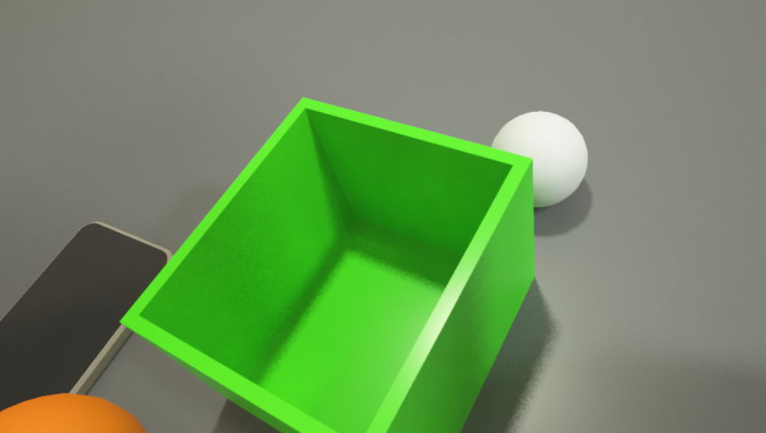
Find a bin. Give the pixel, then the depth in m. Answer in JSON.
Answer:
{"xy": [350, 277], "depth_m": 0.264}

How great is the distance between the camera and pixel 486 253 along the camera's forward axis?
6.77 inches

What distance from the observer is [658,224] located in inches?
9.75

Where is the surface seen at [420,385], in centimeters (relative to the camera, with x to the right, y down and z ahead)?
(1.0, 4.7, 15.6)

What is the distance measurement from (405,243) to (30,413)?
0.525ft

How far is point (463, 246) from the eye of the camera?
24.8cm

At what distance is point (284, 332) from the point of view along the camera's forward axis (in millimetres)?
255

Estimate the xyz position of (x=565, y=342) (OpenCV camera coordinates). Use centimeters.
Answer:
(7.3, 5.1, 22.7)

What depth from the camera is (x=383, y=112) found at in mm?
327

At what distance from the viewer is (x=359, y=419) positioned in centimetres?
22.5

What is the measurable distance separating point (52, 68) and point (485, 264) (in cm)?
41.0

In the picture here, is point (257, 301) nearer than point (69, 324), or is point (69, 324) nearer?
point (257, 301)

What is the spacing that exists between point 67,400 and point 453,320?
0.142 meters

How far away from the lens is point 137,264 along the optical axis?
29.1 cm

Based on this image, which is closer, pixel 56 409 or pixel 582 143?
pixel 56 409

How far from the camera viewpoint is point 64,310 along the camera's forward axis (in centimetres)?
28.4

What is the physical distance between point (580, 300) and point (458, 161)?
0.086 m

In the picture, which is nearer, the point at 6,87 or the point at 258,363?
the point at 258,363
